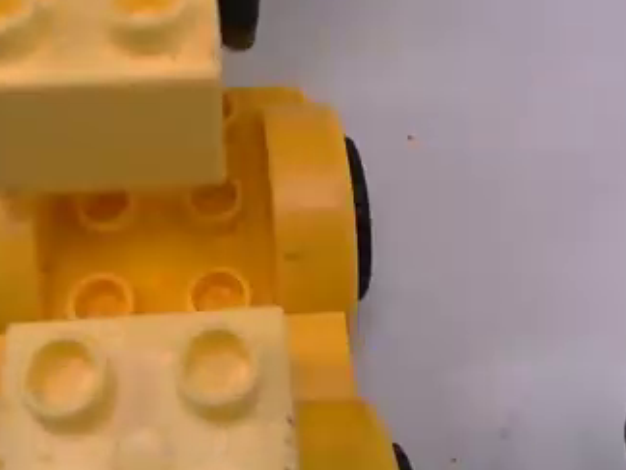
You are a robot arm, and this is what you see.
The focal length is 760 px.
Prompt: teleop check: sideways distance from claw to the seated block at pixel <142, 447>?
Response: 1.2 cm left

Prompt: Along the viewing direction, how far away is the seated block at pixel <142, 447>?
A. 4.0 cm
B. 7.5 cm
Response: B

